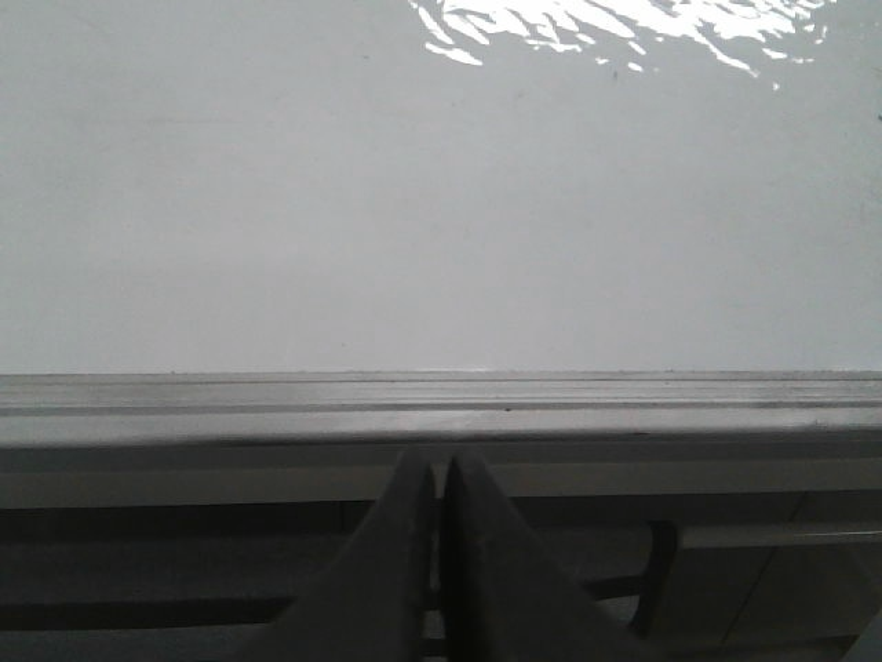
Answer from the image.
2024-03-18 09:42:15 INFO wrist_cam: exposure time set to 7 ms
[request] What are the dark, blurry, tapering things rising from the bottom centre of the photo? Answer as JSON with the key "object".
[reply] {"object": "gripper fingers"}
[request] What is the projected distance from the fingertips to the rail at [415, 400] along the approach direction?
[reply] 7.7 centimeters
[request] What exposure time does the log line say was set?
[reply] The exposure time was set to 7 ms.
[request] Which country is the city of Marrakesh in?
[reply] Morocco
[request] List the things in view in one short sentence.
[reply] There is a pale flat surface with a shiny reflection, a metal edge strip, darker bars below it, and the dark gripper in front.
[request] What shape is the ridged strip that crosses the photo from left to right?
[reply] Long, straight and narrow
